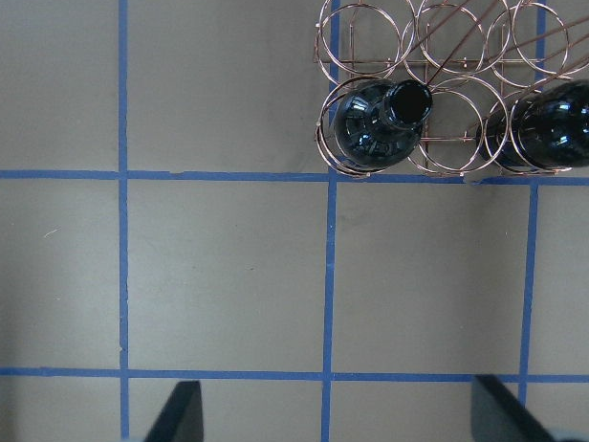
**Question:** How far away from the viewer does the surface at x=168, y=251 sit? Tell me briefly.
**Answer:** 52.7 centimetres or so.

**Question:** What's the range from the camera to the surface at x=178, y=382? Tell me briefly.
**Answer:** 54.0 centimetres or so.

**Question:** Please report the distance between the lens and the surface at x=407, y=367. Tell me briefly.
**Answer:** Roughly 53.3 centimetres.

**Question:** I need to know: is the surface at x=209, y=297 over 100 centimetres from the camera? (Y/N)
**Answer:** N

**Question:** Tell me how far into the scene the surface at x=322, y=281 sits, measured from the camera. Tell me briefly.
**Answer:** It's roughly 52.7 centimetres from the lens.

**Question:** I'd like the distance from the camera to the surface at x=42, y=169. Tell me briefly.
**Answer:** 52.2 centimetres, roughly.

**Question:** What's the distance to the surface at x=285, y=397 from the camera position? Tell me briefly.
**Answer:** Maybe 53.9 centimetres.

